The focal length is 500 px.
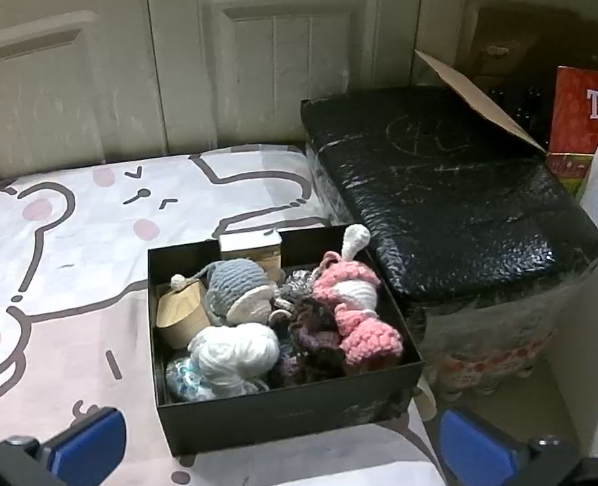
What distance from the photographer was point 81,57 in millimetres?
572

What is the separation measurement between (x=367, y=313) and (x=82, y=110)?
47.5 cm

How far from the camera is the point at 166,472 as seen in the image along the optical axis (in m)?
0.346

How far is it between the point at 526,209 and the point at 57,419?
1.596 feet

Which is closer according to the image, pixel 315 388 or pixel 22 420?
pixel 315 388

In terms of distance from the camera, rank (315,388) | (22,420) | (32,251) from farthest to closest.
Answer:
(32,251) > (22,420) > (315,388)

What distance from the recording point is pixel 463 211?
476 millimetres

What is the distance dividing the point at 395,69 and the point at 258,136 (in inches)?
8.61

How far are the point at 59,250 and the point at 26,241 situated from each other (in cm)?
5.7

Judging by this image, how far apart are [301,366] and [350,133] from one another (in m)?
0.314

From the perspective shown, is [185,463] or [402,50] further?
[402,50]

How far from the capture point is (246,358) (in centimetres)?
35.4

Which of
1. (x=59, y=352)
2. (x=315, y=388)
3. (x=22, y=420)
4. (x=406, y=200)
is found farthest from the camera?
(x=406, y=200)

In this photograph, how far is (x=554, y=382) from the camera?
0.613 meters

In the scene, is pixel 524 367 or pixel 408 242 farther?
pixel 524 367

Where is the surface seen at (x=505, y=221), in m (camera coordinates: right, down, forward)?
(0.202, -0.024, 0.466)

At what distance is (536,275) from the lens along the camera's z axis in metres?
0.430

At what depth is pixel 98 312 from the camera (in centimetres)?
47.4

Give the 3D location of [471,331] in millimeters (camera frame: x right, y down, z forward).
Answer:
(165, 82, 455)

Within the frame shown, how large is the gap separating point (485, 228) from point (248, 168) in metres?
0.336

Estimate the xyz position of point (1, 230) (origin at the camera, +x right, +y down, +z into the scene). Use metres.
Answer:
(-0.389, -0.024, 0.580)

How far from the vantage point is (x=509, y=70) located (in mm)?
693

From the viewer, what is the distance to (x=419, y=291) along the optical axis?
0.418 metres
